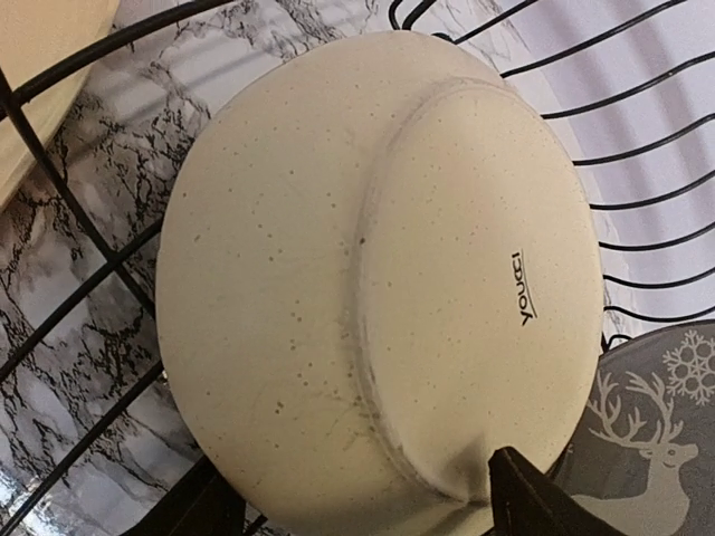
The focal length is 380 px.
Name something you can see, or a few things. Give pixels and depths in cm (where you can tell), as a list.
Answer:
- cream plate (369, 268): 6.8 cm
- grey reindeer plate (654, 441)

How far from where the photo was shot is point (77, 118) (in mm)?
90

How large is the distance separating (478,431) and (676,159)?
0.324 meters

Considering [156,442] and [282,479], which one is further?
[156,442]

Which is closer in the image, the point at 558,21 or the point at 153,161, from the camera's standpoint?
the point at 153,161

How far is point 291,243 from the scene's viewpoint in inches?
2.59

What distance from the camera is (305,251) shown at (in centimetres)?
6.6

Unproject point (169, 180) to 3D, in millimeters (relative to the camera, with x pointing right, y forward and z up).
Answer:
(-63, 108, 31)

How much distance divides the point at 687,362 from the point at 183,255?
9.04 inches

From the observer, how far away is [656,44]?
0.647 ft

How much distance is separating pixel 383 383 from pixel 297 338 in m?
0.018

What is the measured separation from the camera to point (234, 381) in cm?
6.6

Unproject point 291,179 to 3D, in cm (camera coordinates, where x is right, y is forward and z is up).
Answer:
(-1.3, 6.7, 1.8)

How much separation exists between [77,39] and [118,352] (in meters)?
0.103

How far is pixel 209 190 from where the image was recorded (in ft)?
0.221

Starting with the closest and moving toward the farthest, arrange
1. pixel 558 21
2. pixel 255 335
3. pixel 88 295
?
pixel 255 335 < pixel 88 295 < pixel 558 21

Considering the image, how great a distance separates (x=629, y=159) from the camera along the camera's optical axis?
0.276 metres

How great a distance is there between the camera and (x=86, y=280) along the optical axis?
3.60 inches
